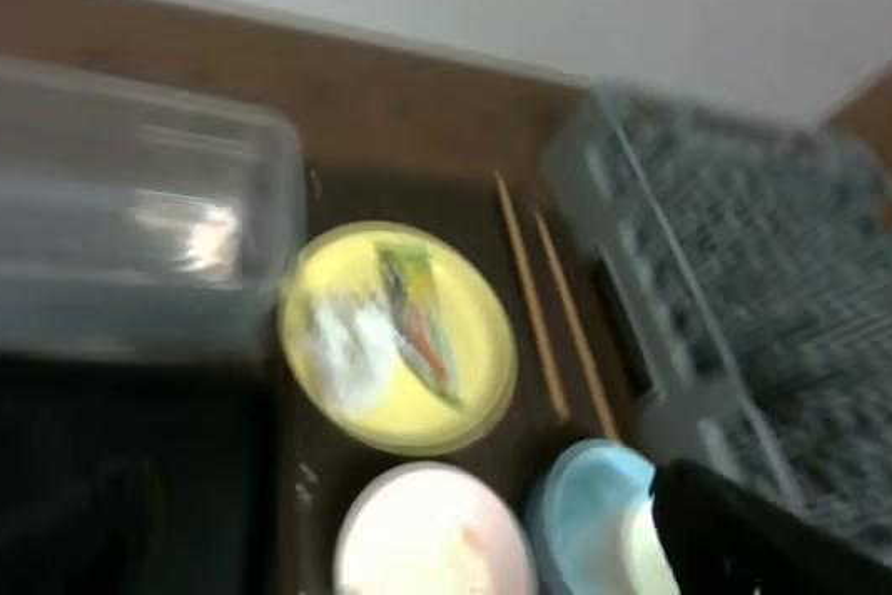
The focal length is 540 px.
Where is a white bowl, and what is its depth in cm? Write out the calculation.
Location: (430, 522)
Endpoints: (341, 528), (520, 528)
Size in pixels = 520 − 341 = 179 px
Real size ≈ 11.5 cm
Depth = focal length × real size / size in pixels = 540 × 11.5 / 179 = 34.7 cm
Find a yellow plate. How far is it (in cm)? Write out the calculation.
Location: (411, 427)
Endpoints: (306, 248), (488, 430)
Size in pixels = √((488 − 306)² + (430 − 248)²) = 257 px
Real size ≈ 19.6 cm
Depth = focal length × real size / size in pixels = 540 × 19.6 / 257 = 41.2 cm
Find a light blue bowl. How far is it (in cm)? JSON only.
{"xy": [593, 485], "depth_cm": 39.8}
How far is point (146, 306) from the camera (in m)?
0.303
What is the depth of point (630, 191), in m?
0.496
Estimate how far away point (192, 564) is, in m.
0.301
